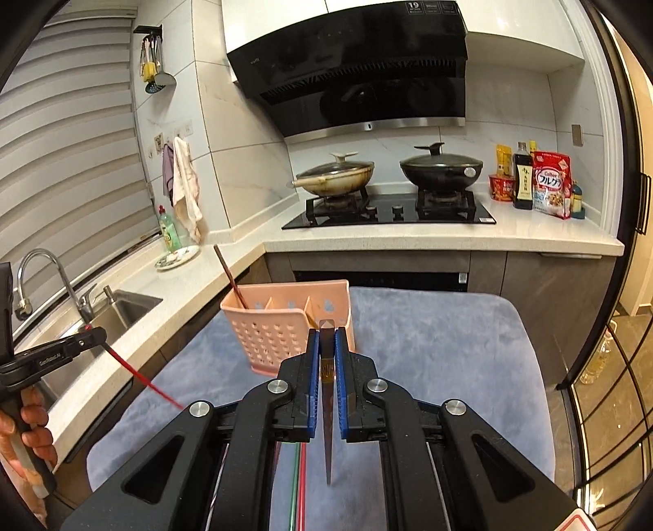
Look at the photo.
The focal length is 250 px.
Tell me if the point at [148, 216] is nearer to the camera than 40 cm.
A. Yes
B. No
B. No
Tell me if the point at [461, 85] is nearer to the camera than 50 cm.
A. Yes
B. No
B. No
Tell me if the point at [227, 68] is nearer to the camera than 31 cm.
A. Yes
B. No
B. No
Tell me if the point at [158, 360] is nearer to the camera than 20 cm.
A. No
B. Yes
A. No
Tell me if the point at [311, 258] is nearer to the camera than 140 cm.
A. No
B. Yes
B. Yes
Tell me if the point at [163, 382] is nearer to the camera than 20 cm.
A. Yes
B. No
B. No
